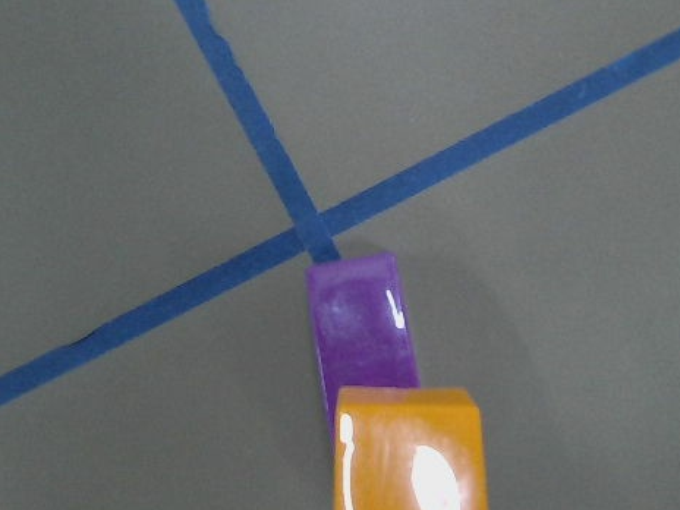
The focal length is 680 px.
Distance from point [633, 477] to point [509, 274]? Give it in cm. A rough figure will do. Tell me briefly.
It comes to 9 centimeters.
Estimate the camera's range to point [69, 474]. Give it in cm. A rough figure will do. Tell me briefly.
I'd say 26 centimeters.
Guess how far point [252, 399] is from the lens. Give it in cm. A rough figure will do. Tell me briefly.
Looks like 25 centimeters.
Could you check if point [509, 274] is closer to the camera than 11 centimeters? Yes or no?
no
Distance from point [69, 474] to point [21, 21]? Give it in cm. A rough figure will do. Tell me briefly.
It comes to 17 centimeters.
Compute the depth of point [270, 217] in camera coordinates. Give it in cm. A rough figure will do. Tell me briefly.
25 centimeters or so.
